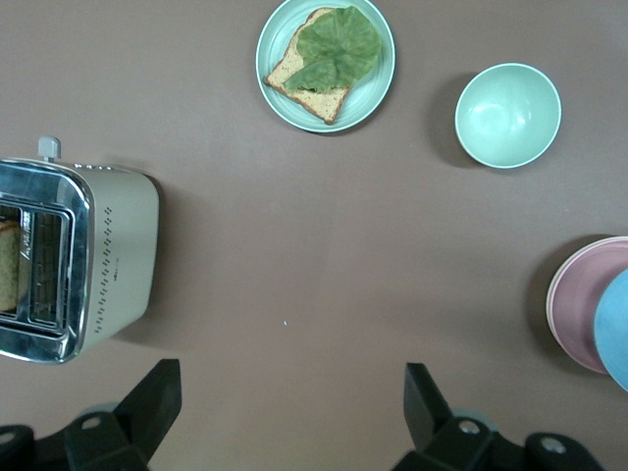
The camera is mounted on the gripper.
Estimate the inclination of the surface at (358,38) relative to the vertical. Approx. 89 degrees
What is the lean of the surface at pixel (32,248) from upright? Approx. 74 degrees
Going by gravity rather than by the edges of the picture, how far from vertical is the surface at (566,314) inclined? Approx. 80 degrees
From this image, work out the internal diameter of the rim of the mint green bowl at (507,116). Approx. 12.5 cm
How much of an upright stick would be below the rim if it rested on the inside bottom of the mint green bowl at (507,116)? Approx. 3.3 cm
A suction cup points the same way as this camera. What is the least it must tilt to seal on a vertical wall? Approx. 81 degrees
